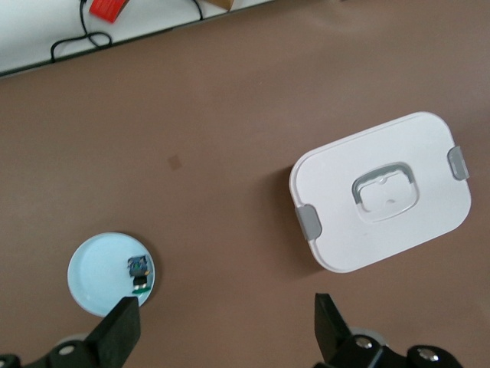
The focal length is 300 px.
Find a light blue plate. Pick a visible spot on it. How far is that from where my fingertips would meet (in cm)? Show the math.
Where the fingertips would meet: pixel (228, 299), depth ≈ 16.4 cm
Light blue plate: pixel (99, 279), depth ≈ 65.9 cm
Forward = object depth − fingertip depth = 65.9 − 16.4 = 49.5 cm
Right of the fingertips ≈ -31.9 cm
Down from the fingertips ≈ 14.3 cm
Distance = √(forward² + right² + down²) = √(49.5² + (-31.9)² + 14.3²) = 60.6 cm
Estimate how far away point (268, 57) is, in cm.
68.0
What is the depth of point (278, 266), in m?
0.69
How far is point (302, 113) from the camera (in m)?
0.69
